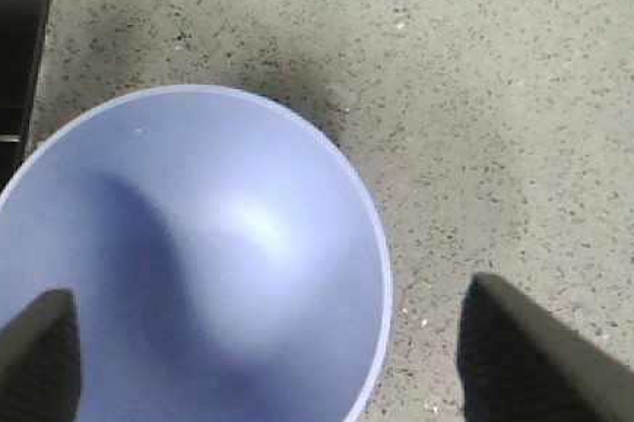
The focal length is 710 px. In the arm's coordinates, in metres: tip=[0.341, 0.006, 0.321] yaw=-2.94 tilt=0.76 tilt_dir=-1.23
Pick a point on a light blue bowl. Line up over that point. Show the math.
Light blue bowl: pixel (214, 235)
Where the gripper would land: (331, 385)
Error right in the image ≈ -0.051 m
Error up in the image ≈ 0.066 m
Image right, in the arm's axes = (cos(yaw), sin(yaw)) = (cos(-2.94), sin(-2.94)) = (-0.980, -0.200)
Image up, in the arm's axes = (-sin(yaw), cos(yaw)) = (0.200, -0.980)
Move = error right * image right + error up * image up = -0.051 * (-0.980, -0.200) + 0.066 * (0.200, -0.980) = (0.063, -0.054) m
Target = tip + move = (0.341, 0.006) + (0.063, -0.054) = (0.404, -0.048) m
Distance to move = sqrt(0.063^2 + (-0.054)^2) = 0.083 m
Lined up before the move (within 0.02 m)? 0.083 >= 0.02, so no
